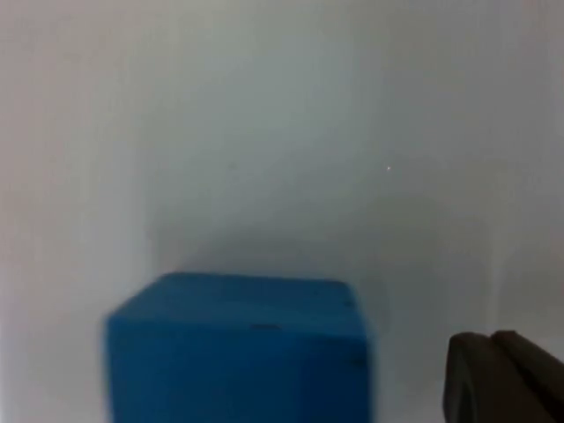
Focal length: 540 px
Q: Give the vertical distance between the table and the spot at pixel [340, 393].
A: 5.1 centimeters
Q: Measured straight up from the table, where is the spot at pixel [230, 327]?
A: 5.0 centimeters
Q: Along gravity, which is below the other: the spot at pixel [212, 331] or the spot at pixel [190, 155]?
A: the spot at pixel [190, 155]
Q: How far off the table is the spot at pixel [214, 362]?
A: 5.1 centimeters
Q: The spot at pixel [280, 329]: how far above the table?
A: 5.0 centimeters
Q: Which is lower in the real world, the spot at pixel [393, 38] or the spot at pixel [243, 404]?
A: the spot at pixel [393, 38]
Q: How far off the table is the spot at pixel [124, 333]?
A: 5.1 centimeters
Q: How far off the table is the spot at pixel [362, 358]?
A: 5.1 centimeters
